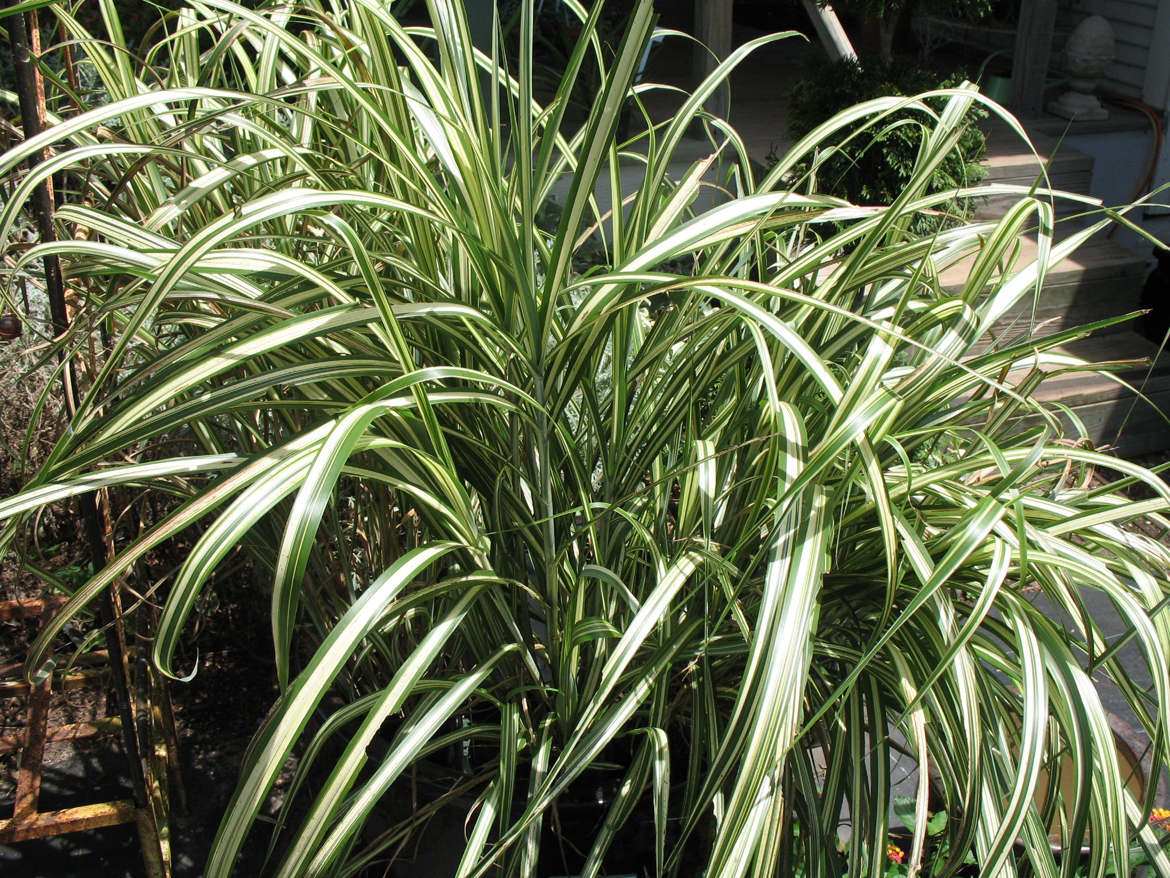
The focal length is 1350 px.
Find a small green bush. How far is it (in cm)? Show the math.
Pixel: (887, 137)
Opposite edges: (796, 83), (971, 184)
Size in pixels = sqrt((971 - 796)^2 + (184 - 83)^2) = 202 px
Physical size: about 61.8 cm
Distance = focal length * physical size / size in pixels = 1350 * 61.8 / 202 = 413.0 cm
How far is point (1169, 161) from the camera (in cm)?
511.9
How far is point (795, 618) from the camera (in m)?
2.01
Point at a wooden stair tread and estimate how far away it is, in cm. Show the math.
Pixel: (1066, 271)
Opposite edges: (942, 273), (1143, 259)
Size in pixels = sqrt((1143 - 942)^2 + (273 - 259)^2) = 201 px
Physical size: about 67.0 cm
Distance = focal length * physical size / size in pixels = 1350 * 67.0 / 201 = 450.0 cm
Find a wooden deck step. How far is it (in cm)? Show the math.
Pixel: (1070, 287)
Opposite edges: (949, 291), (1143, 282)
Size in pixels = sqrt((1143 - 949)^2 + (291 - 282)^2) = 194 px
Physical size: about 64.7 cm
Distance = focal length * physical size / size in pixels = 1350 * 64.7 / 194 = 450.2 cm
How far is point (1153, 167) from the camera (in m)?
5.13
